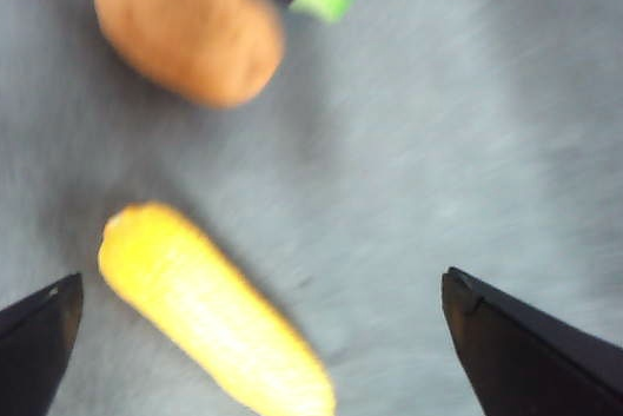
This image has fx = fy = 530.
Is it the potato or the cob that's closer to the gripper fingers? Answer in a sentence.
Relative to the fingertips, the closer of the potato and the cob is the cob.
